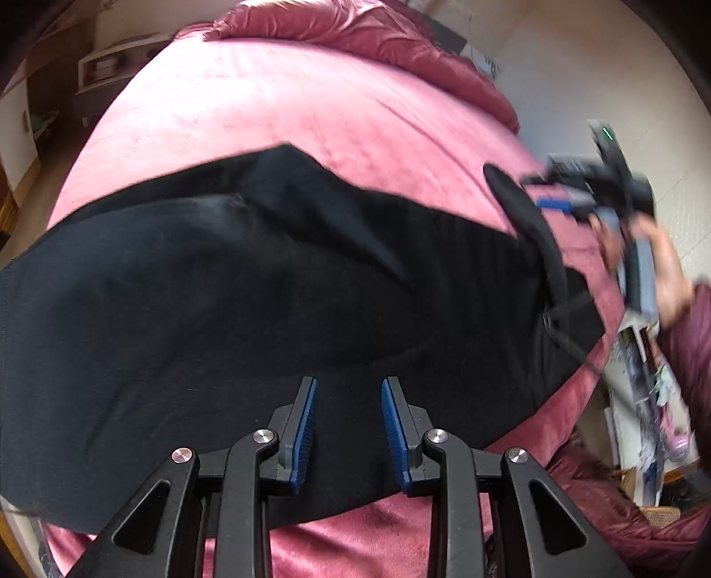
The spot at pixel column 246, row 246 lies at roughly 16.9 cm from the camera.
Judging by eye, the spot at pixel column 479, row 439 is 18.6 cm from the camera.
The spot at pixel column 422, row 350 sits 19.8 cm from the camera.
Seen from the camera, the spot at pixel column 499, row 154 lies at a depth of 57.8 cm.
The camera is separated from the spot at pixel column 419, row 448 by 7.5 cm.
The distance from the spot at pixel column 350, row 388 to the spot at pixel column 419, row 448 is 9.4 cm.
